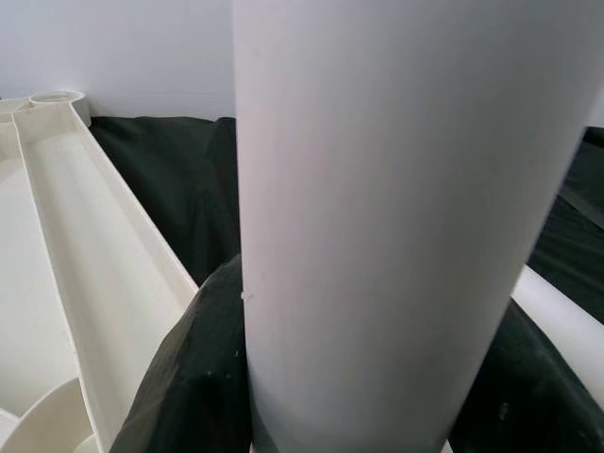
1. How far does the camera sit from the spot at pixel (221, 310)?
6.5 cm
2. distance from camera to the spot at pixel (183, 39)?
43.8 cm
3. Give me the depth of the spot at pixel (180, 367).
5.6 cm
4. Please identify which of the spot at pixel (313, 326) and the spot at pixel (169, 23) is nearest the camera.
The spot at pixel (313, 326)
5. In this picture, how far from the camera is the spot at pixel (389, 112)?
4.5 cm
